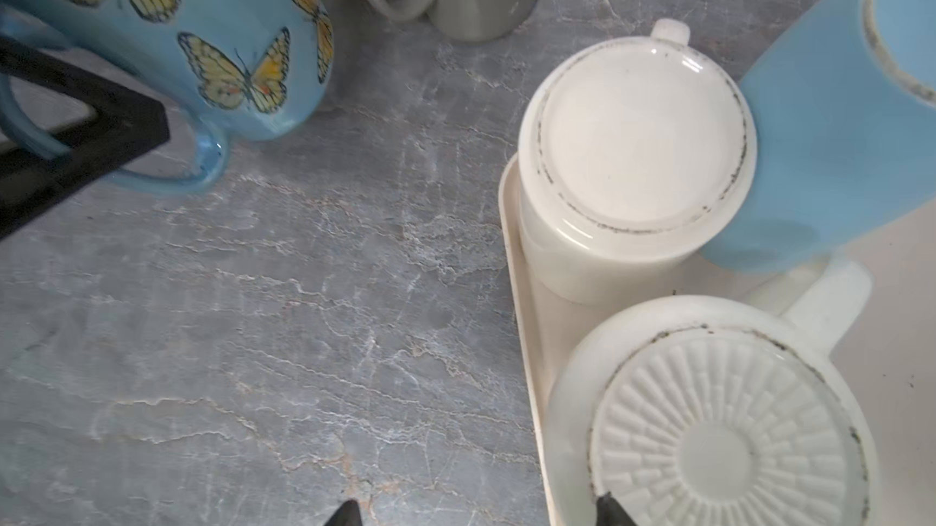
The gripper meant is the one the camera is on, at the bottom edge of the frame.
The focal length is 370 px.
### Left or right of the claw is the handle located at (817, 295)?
right

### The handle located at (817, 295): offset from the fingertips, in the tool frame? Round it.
11 centimeters to the right, 4 centimeters up and 5 centimeters forward

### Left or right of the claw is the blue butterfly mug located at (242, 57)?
left

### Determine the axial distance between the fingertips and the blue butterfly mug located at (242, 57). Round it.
14 centimeters

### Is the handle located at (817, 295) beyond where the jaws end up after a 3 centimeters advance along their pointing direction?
yes

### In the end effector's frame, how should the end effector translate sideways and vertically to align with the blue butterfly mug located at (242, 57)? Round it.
11 centimeters to the left and 11 centimeters up

